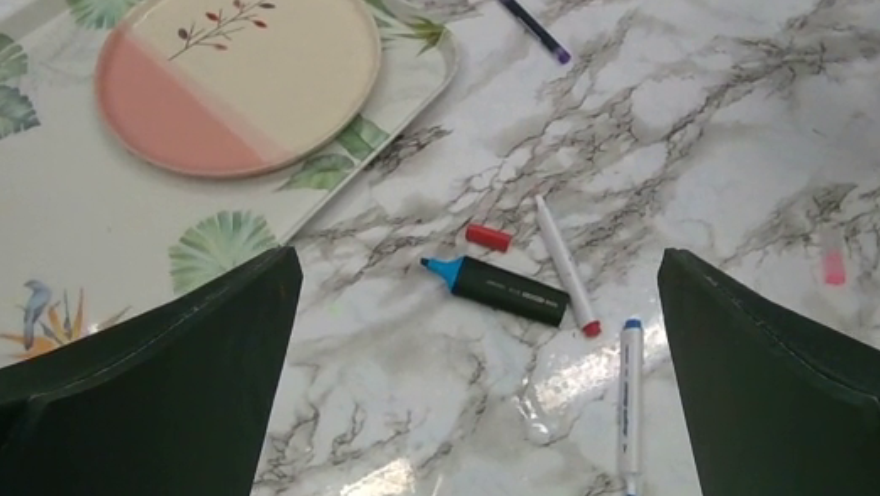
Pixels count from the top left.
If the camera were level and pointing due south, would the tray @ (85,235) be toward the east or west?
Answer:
east
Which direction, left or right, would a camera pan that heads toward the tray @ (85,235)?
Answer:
left
